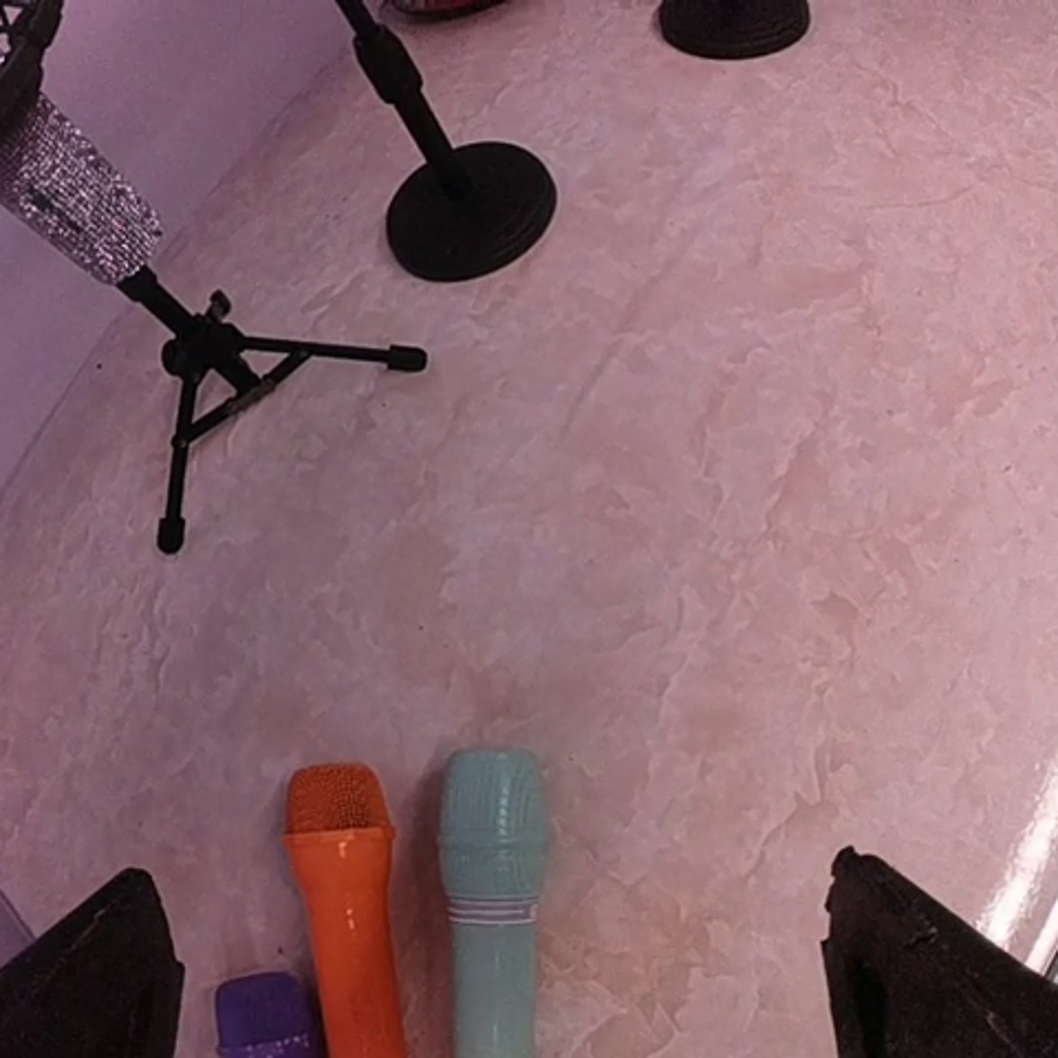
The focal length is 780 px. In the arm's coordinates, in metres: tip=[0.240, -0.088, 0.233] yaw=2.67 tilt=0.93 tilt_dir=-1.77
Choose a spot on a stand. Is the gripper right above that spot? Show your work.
Stand: at (206, 342)
Where the gripper would land: (687, 872)
Gap right in the picture ≈ -0.215 m
Gap up in the picture ≈ 0.268 m
Picture right, in the arm's axes = (cos(yaw), sin(yaw)) = (cos(2.67), sin(2.67)) = (-0.891, 0.454)
Picture up, in the arm's axes = (-sin(yaw), cos(yaw)) = (-0.454, -0.891)
Move = gap right · picture right + gap up · picture up = -0.215 · (-0.891, 0.454) + 0.268 · (-0.454, -0.891) = (0.070, -0.336) m
Goal = tip + move = (0.240, -0.088) + (0.070, -0.336) = (0.310, -0.424) m
Distance to move = √(0.070² + (-0.336)²) = 0.343 m
Lined up (within 0.02 m)? 0.343 ≥ 0.02, so no
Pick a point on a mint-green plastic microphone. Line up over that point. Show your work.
Mint-green plastic microphone: at (494, 827)
Where the gripper would land: (687, 872)
Gap right in the picture ≈ -0.069 m
Gap up in the picture ≈ 0.022 m
Picture right, in the arm's axes = (cos(yaw), sin(yaw)) = (cos(2.67), sin(2.67)) = (-0.891, 0.454)
Picture up, in the arm's axes = (-sin(yaw), cos(yaw)) = (-0.454, -0.891)
Move = gap right · picture right + gap up · picture up = -0.069 · (-0.891, 0.454) + 0.022 · (-0.454, -0.891) = (0.051, -0.051) m
Goal = tip + move = (0.240, -0.088) + (0.051, -0.051) = (0.291, -0.139) m
Distance to move = √(0.051² + (-0.051)²) = 0.072 m
Lined up to begin with (within 0.02 m)? 0.072 ≥ 0.02, so no
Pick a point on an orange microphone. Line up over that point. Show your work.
Orange microphone: at (338, 814)
Where the gripper would land: (687, 872)
Gap right in the picture ≈ -0.135 m
Gap up in the picture ≈ 0.028 m
Picture right, in the arm's axes = (cos(yaw), sin(yaw)) = (cos(2.67), sin(2.67)) = (-0.891, 0.454)
Picture up, in the arm's axes = (-sin(yaw), cos(yaw)) = (-0.454, -0.891)
Move = gap right · picture right + gap up · picture up = -0.135 · (-0.891, 0.454) + 0.028 · (-0.454, -0.891) = (0.108, -0.086) m
Goal = tip + move = (0.240, -0.088) + (0.108, -0.086) = (0.348, -0.174) m
Distance to move = √(0.108² + (-0.086)²) = 0.138 m
Lined up to begin with (within 0.02 m)? 0.138 ≥ 0.02, so no
